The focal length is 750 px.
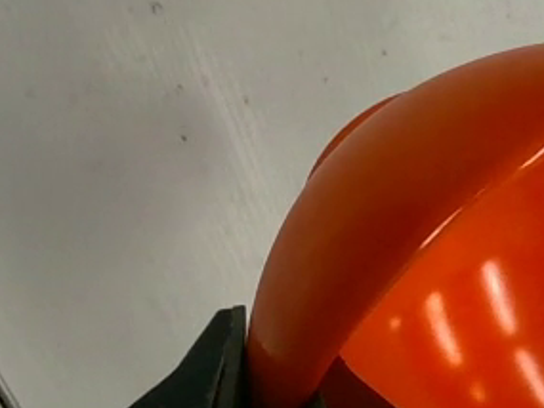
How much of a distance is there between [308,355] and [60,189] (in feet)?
0.673

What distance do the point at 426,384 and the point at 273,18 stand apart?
183 millimetres

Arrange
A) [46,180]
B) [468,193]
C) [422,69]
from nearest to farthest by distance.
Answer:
1. [468,193]
2. [46,180]
3. [422,69]

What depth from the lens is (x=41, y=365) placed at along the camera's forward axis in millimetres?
288

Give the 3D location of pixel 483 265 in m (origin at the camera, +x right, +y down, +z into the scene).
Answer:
(0.048, 0.014, 0.170)

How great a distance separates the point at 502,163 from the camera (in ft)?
0.290

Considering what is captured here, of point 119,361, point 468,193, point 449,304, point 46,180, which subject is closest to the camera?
point 468,193

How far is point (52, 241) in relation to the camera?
28.4 centimetres

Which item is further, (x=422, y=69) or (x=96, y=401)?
(x=422, y=69)

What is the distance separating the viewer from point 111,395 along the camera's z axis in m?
0.301

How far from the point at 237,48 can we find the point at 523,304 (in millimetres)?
170

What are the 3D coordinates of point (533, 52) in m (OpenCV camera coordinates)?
(0.038, -0.022, 0.109)

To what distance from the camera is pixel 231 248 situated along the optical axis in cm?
31.2

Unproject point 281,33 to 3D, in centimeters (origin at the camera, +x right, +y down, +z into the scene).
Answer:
(0.4, -7.0, 30.7)

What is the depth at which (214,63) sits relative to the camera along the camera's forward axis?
0.979 ft

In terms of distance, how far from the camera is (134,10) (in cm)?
28.3

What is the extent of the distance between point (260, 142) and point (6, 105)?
0.100m

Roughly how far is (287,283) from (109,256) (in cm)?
20.2

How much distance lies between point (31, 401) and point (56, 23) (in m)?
0.143

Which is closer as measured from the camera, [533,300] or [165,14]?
[533,300]

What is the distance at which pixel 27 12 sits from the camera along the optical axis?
0.884 ft

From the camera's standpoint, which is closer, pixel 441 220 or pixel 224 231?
pixel 441 220

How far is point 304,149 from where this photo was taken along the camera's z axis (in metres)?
0.318
